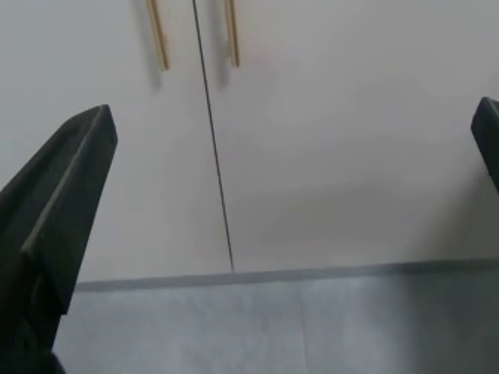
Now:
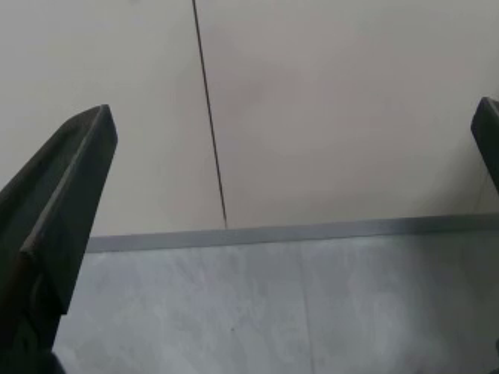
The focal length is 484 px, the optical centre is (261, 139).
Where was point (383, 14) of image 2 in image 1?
[372, 100]
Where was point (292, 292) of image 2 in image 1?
[293, 329]
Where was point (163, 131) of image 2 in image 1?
[177, 195]
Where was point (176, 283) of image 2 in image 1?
[186, 320]
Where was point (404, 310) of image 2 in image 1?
[394, 347]
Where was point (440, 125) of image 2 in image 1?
[425, 187]
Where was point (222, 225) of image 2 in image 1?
[228, 268]
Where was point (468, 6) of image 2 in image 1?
[447, 94]
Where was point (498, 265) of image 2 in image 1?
[481, 304]
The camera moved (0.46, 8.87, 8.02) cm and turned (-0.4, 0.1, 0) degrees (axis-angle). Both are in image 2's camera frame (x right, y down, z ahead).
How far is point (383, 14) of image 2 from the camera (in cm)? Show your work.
Match in image 1: (372, 100)
Lens distortion: small
Without the rotation = (372, 100) rotated by (0.4, -0.1, 0) degrees = (371, 97)
Shift in y = 97 - 14 = 83 px
Pixels from centre = 97 - 139 = -42 px
Depth = (focal length * move down - pixels from centre * move ahead) / shift = (484 * 8.87 - (-42) * 8.02) / 83 = (4293.08 - (-336.84)) / 83 = 4629.92 / 83 = 55.8 cm
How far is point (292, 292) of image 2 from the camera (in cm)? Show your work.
Match in image 1: (293, 329)
Lens distortion: small
Without the rotation = (293, 329) rotated by (0.4, -0.1, 0) degrees = (292, 325)
Shift in y = 325 - 292 = 33 px
Pixels from centre = 325 - 139 = 186 px
Depth = (focal length * move down - pixels from centre * move ahead) / shift = (484 * 8.87 - 186 * 8.02) / 33 = (4293.08 - 1491.72) / 33 = 2801.36 / 33 = 84.9 cm
